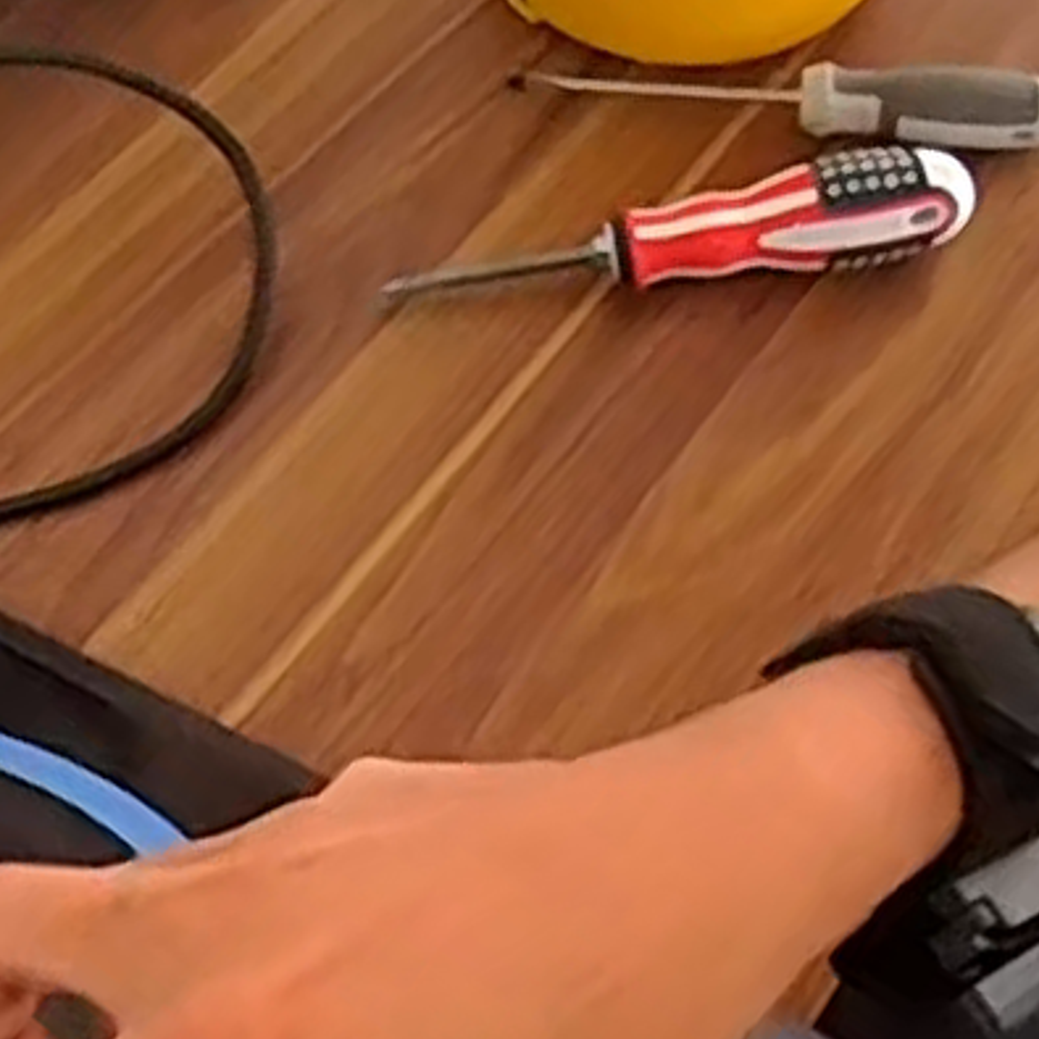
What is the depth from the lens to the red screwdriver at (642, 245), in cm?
52.3
